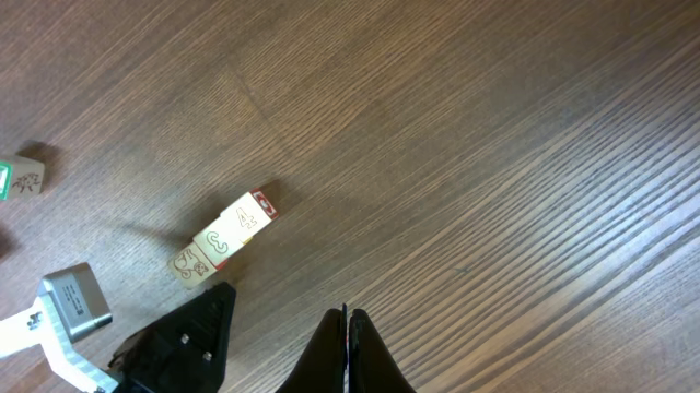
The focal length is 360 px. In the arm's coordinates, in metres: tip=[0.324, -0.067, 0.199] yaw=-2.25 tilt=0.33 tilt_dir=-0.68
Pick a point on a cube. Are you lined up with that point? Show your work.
Cube: at (20, 169)
Going straight down, the gripper lands at: (347, 211)
Error right in the picture: about -0.266 m
Error up in the picture: about 0.036 m
Picture right, in the arm's axes = (cos(yaw), sin(yaw)) = (cos(-2.25), sin(-2.25)) = (-0.628, -0.778)
Picture up, in the arm's axes = (-sin(yaw), cos(yaw)) = (0.778, -0.628)
Move = error right * picture right + error up * picture up = -0.266 * (-0.628, -0.778) + 0.036 * (0.778, -0.628) = (0.195, 0.184) m
Goal = tip + move = (0.324, -0.067) + (0.195, 0.184) = (0.519, 0.117) m
Length of the move = sqrt(0.195^2 + 0.184^2) = 0.268 m
Lined up (within 0.02 m)? 0.268 >= 0.02, so no
